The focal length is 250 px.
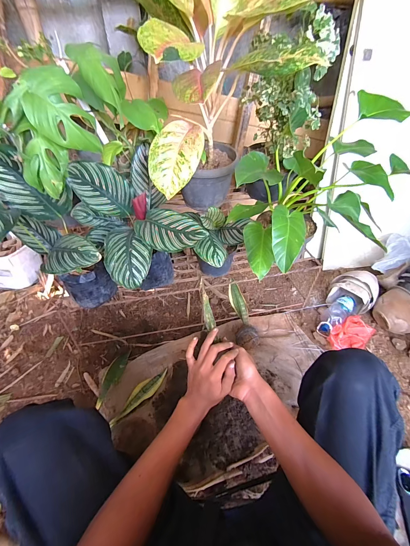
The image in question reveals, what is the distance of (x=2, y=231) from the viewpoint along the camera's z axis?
19.34 inches

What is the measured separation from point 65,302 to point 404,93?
199.1 cm

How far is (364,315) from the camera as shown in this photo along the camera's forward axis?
121.0cm

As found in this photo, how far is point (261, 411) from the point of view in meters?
0.45

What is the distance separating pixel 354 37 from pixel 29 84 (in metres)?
1.25

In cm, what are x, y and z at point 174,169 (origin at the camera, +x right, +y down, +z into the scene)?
(-7.9, -27.0, 65.2)

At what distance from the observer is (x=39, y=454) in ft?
1.16

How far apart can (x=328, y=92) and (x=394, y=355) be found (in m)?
1.49

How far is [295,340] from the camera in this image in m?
1.08

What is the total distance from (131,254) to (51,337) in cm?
74.4

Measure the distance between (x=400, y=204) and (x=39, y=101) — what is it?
5.371 ft

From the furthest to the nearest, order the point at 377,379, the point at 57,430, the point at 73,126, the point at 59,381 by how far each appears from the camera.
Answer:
the point at 59,381 > the point at 73,126 > the point at 377,379 > the point at 57,430

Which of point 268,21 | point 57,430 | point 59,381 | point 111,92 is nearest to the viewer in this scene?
point 57,430

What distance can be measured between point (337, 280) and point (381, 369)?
87.9 cm

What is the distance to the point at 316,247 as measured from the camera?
4.650 feet

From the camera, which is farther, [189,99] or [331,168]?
[331,168]

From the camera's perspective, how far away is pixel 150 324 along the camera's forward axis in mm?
1144

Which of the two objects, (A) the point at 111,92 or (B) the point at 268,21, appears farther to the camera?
(B) the point at 268,21

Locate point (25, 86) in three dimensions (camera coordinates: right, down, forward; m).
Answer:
(-0.327, -0.342, 0.456)

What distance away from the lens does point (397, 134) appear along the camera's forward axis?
1374 millimetres

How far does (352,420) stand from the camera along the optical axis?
415mm

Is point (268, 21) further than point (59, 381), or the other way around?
point (268, 21)

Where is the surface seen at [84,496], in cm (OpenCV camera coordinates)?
(-17.6, 32.6, 36.4)
